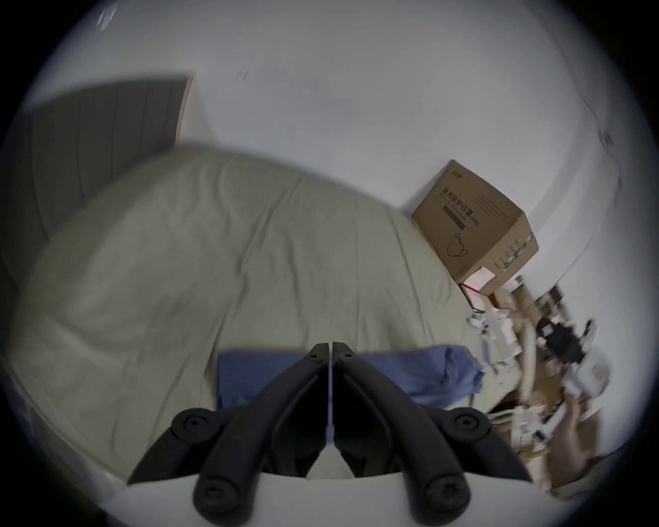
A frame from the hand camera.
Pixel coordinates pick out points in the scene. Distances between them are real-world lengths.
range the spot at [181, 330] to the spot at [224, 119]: 0.967 m
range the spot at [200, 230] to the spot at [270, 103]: 0.749 m
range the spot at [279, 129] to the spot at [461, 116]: 1.033 m
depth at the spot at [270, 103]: 0.678 m
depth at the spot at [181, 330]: 0.222 m
